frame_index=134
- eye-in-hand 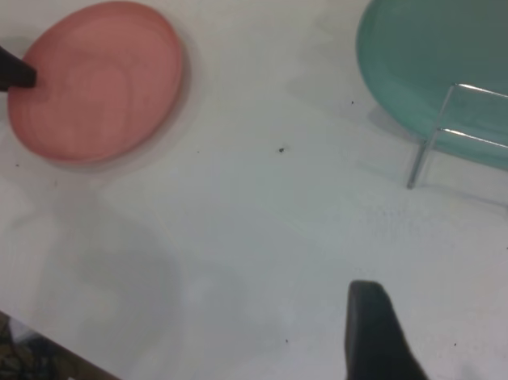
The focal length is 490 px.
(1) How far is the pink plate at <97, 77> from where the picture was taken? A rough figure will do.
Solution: The pink plate at <97, 77> sits about 54cm away.
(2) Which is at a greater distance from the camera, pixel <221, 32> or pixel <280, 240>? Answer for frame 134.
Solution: It's pixel <221, 32>.
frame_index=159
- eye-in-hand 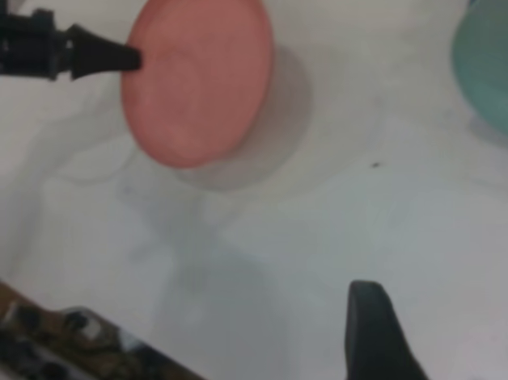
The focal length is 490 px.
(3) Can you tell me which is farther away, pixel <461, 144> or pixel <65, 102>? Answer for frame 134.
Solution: Pixel <65, 102> is further away.
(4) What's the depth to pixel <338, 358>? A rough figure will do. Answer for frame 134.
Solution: Roughly 38cm from the viewpoint.
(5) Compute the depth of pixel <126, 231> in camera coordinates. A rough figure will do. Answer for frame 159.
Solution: 54cm from the camera.
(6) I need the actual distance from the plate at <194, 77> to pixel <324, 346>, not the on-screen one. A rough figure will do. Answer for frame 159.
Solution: 28cm or so.
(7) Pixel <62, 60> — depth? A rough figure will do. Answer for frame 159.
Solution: Pixel <62, 60> sits about 44cm away.
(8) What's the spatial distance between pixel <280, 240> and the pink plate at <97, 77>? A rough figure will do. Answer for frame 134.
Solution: Close to 28cm.
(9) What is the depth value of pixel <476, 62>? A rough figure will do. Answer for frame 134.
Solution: About 39cm.
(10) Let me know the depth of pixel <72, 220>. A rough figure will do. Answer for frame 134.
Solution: About 49cm from the camera.
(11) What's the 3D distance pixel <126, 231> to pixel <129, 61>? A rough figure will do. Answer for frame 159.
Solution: It comes to 18cm.
